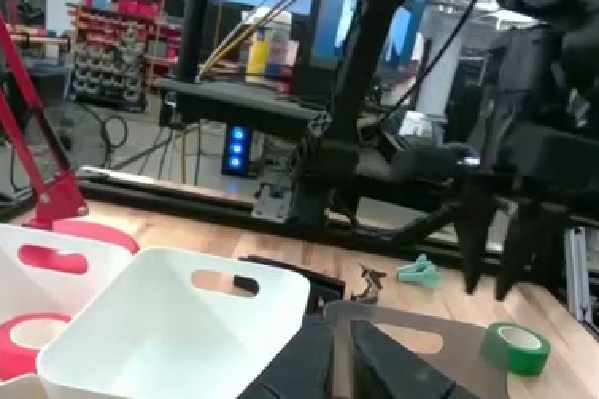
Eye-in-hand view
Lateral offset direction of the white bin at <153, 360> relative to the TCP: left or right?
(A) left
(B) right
(A)

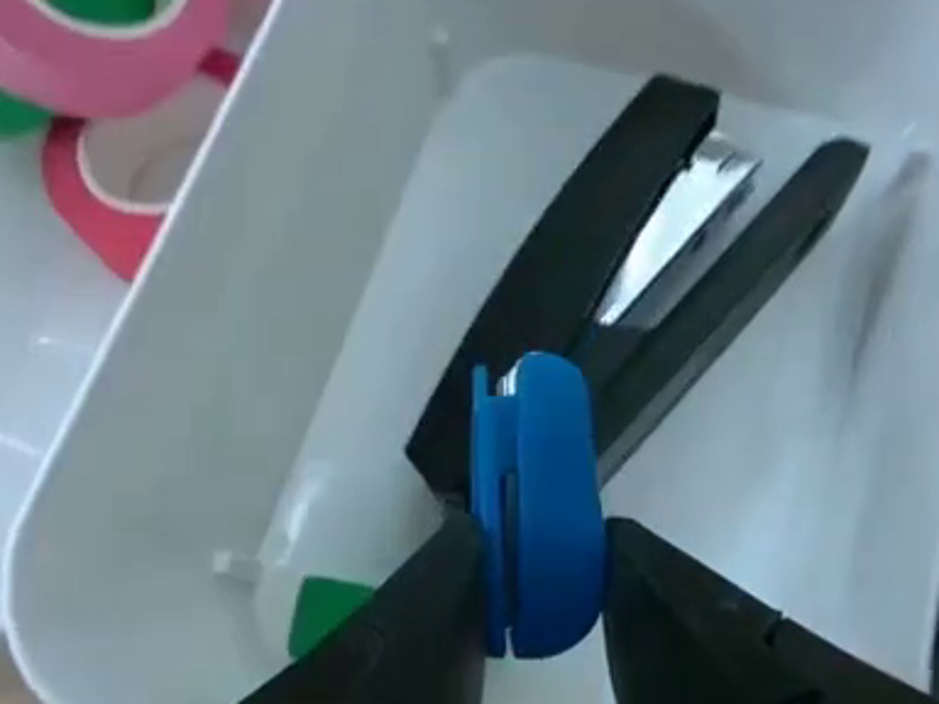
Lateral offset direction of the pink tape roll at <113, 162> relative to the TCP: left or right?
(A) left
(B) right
(A)

